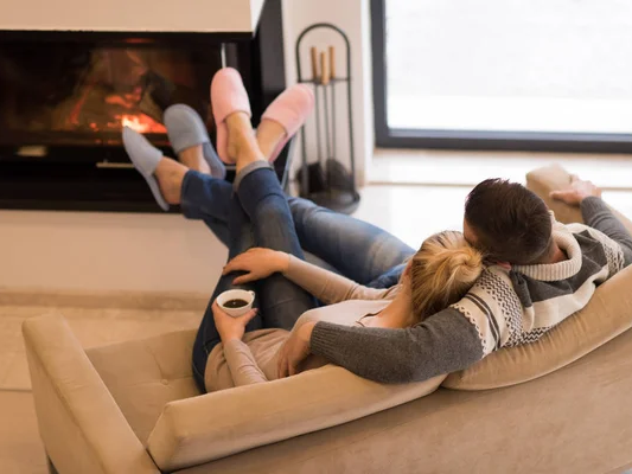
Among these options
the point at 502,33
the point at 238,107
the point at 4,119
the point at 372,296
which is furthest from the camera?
the point at 502,33

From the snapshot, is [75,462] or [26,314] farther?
[26,314]

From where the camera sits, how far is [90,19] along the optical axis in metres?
2.97

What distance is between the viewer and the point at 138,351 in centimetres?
231

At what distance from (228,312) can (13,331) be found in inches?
46.9

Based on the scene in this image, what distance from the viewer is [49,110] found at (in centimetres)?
337

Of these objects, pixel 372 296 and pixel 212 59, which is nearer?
pixel 372 296

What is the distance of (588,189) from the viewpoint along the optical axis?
2475 mm

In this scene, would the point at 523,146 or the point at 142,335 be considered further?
the point at 523,146

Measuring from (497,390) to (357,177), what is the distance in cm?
202

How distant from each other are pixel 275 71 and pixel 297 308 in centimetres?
117

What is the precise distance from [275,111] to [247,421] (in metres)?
1.39

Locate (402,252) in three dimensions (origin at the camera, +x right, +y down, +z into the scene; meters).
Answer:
(0.21, 0.04, 2.53)

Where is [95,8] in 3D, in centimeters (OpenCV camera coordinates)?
(-64, -66, 295)

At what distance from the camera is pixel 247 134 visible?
2771 mm

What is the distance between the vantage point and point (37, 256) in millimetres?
3266

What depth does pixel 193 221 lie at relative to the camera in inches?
125

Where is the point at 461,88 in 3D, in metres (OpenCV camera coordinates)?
(0.59, -0.60, 4.12)

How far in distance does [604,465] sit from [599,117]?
7.31 ft

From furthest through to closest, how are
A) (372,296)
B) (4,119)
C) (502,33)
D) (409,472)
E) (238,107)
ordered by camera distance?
(502,33)
(4,119)
(238,107)
(372,296)
(409,472)

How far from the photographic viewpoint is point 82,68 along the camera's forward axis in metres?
3.30

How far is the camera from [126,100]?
11.0ft

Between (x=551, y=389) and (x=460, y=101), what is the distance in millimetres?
2360
